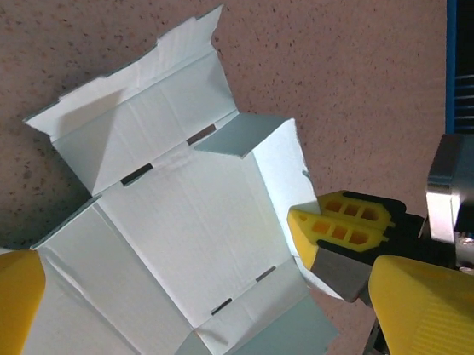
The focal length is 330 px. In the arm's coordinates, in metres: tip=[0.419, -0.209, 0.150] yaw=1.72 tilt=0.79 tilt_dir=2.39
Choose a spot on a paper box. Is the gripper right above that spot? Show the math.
Paper box: at (173, 263)
Going straight down, the gripper lands at: (81, 209)
Error right in the picture: about 0.062 m
Error up in the picture: about -0.045 m
Picture right, in the arm's axes = (cos(yaw), sin(yaw)) = (cos(1.72), sin(1.72)) = (-0.149, 0.989)
Picture up, in the arm's axes = (-sin(yaw), cos(yaw)) = (-0.989, -0.149)
Move = error right * picture right + error up * picture up = 0.062 * (-0.149, 0.989) + (-0.045) * (-0.989, -0.149) = (0.035, 0.068) m
Target = tip + move = (0.419, -0.209) + (0.035, 0.068) = (0.454, -0.141) m
Distance to move = sqrt(0.035^2 + 0.068^2) = 0.076 m
Lined up (within 0.02 m)? 0.076 >= 0.02, so no
